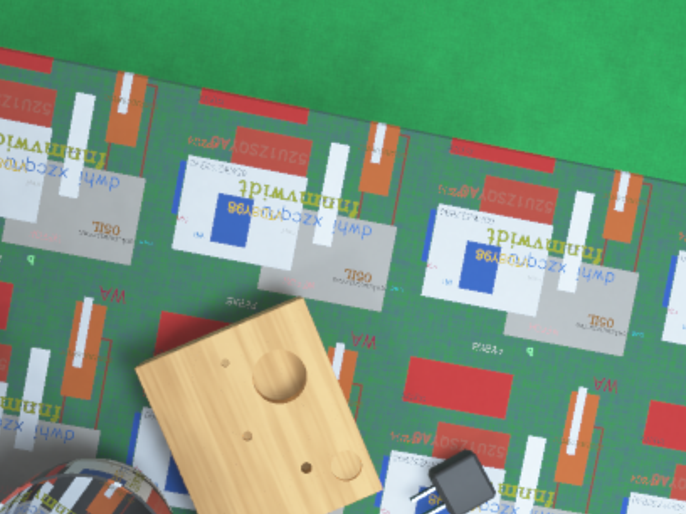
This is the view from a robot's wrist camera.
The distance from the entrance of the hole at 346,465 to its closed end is 0.4 cm.
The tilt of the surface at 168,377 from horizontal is 0°.
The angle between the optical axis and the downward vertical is 6°.
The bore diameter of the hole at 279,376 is 3.2 cm.
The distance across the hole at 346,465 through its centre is 1.8 cm.
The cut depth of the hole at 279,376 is 1.5 cm.
